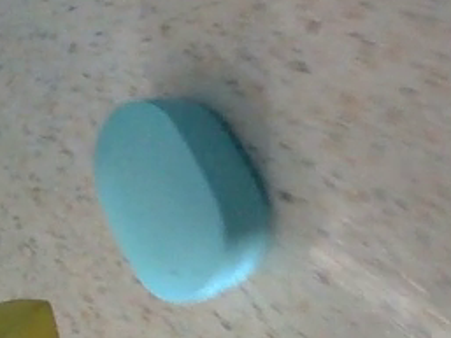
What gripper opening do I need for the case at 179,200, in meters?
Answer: About 0.045 meters, judging by the image.
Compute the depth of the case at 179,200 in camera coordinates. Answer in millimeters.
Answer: I'd say 182 millimeters.
